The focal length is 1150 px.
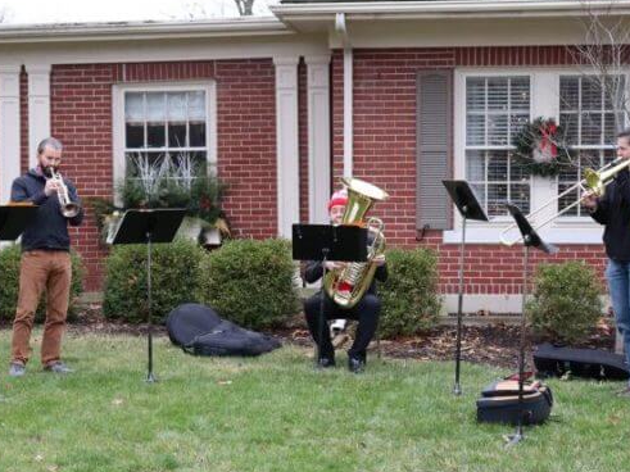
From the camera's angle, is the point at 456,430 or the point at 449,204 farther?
the point at 449,204

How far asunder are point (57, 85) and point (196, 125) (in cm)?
176

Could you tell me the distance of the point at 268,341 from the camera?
10.6 metres

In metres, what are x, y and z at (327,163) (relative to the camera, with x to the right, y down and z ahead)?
(0.15, -0.84, 13.29)

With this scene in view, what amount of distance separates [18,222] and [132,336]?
338 centimetres

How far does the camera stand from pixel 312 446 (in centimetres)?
687

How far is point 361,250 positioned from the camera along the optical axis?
8.90 meters

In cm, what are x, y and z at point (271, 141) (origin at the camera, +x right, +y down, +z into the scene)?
(-52, -112, 1359)

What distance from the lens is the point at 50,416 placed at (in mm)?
7660

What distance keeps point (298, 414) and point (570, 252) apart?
18.3 feet

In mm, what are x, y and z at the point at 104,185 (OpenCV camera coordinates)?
(-2526, -608, 13738)

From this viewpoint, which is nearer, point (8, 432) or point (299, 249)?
point (8, 432)

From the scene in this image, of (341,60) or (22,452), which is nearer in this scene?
(22,452)

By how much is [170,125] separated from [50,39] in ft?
5.62

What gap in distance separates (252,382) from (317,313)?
1.05 metres

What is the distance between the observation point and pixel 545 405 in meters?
7.39

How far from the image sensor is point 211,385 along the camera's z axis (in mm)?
8762

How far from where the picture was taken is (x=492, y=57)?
40.6 ft

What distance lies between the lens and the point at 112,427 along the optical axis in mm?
7341

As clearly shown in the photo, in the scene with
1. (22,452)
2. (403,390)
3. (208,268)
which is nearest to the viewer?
(22,452)

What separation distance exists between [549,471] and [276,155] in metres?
7.79

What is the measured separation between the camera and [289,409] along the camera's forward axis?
7.87m

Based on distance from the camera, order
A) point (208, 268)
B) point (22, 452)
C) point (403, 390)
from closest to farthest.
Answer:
1. point (22, 452)
2. point (403, 390)
3. point (208, 268)
